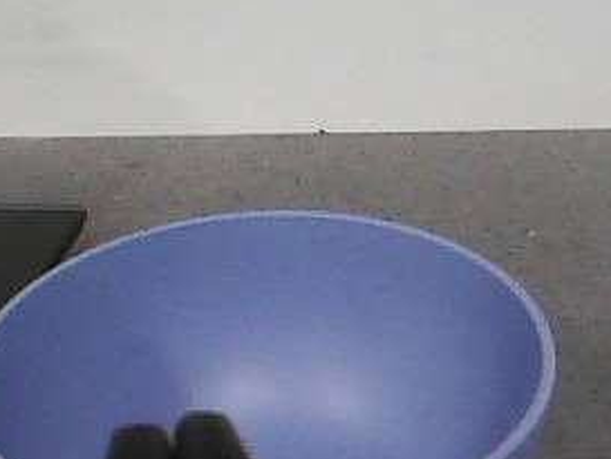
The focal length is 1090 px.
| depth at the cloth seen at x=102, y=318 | not in frame |
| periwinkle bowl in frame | true |
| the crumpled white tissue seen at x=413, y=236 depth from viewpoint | not in the image |
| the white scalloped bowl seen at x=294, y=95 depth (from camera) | not found |
